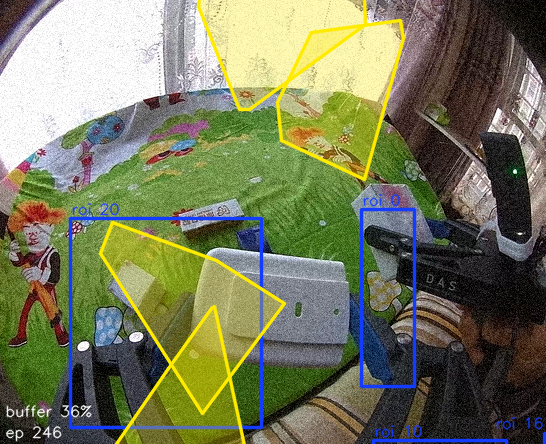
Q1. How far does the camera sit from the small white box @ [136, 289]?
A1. 6.6 inches

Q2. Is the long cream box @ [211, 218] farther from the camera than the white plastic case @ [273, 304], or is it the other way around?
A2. the long cream box

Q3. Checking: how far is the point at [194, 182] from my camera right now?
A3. 12.2 inches

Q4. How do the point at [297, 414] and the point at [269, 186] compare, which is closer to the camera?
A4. the point at [297, 414]

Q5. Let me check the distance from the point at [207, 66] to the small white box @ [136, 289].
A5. 22.9 inches

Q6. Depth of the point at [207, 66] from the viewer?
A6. 16.6 inches

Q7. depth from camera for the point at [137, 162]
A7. 13.1 inches

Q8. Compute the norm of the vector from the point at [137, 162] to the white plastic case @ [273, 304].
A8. 15.3 inches

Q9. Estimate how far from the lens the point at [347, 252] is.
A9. 10.5 inches

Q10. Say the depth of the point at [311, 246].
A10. 10.5 inches

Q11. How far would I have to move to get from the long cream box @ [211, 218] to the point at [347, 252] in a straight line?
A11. 7.1 inches

